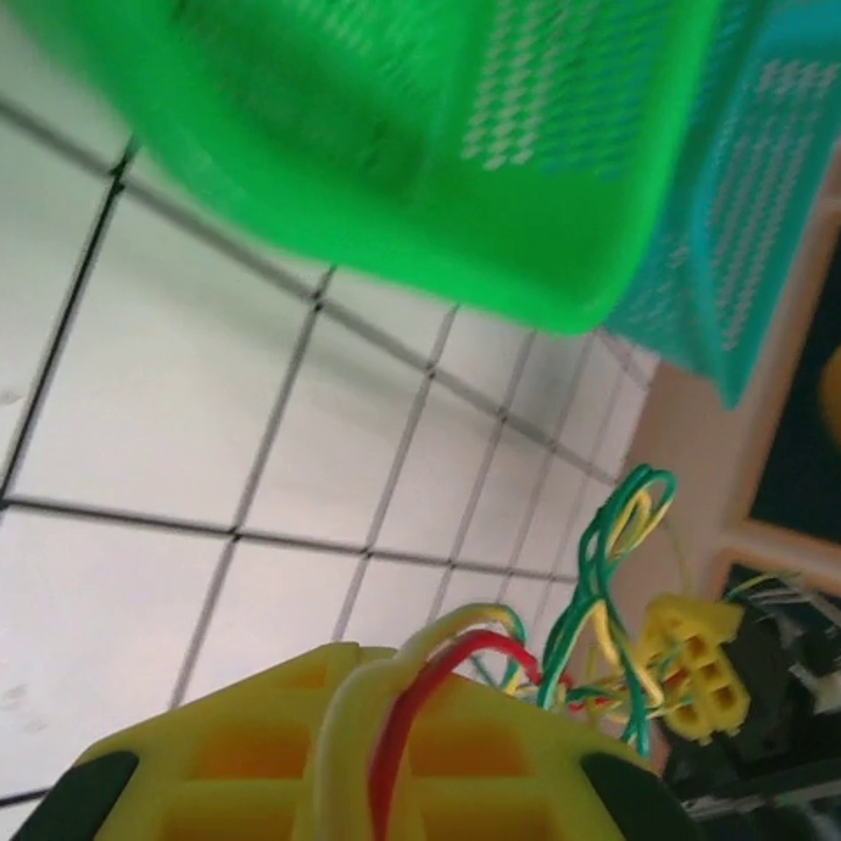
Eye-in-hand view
The end effector points straight at the green basket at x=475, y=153 after shifting 5 cm to the right and 4 cm up.
